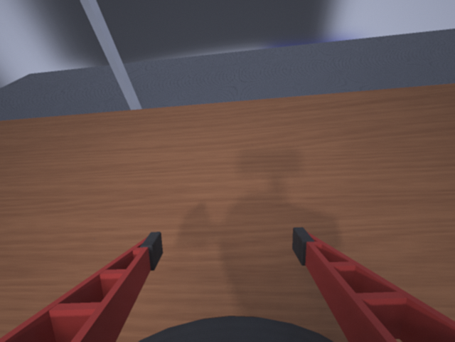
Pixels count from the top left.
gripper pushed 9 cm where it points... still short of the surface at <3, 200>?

yes

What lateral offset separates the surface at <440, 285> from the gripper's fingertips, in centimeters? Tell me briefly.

It's 17.2 cm right.

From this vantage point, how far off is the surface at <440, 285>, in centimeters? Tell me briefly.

Roughly 16.5 cm from the viewpoint.

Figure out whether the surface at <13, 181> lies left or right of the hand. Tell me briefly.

It's left for the surface at <13, 181>.

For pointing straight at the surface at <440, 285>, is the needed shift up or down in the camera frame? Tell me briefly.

Nudge it down.

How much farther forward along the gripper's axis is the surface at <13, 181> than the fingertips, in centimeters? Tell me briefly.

About 19.2 cm.

